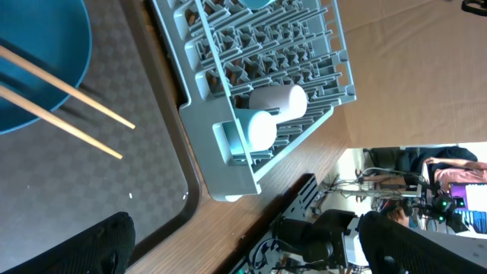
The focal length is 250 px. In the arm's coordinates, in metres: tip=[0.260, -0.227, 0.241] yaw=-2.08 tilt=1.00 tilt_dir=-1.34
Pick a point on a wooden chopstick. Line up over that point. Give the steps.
Wooden chopstick: pixel (7, 54)
Where the gripper would land: (64, 191)
Gap right in the picture ~ -0.059 m
Gap up in the picture ~ 0.115 m
Picture right, in the arm's axes = (cos(yaw), sin(yaw)) = (cos(-2.08), sin(-2.08)) = (-0.487, -0.873)
Picture up, in the arm's axes = (-sin(yaw), cos(yaw)) = (0.873, -0.487)
Move = gap right * picture right + gap up * picture up = -0.059 * (-0.487, -0.873) + 0.115 * (0.873, -0.487) = (0.129, -0.004) m
Goal = tip + move = (0.260, -0.227) + (0.129, -0.004) = (0.389, -0.231) m
Length of the move = sqrt(0.129**2 + (-0.004)**2) = 0.129 m
Lined up before moving (within 0.02 m)? 0.129 >= 0.02, so no
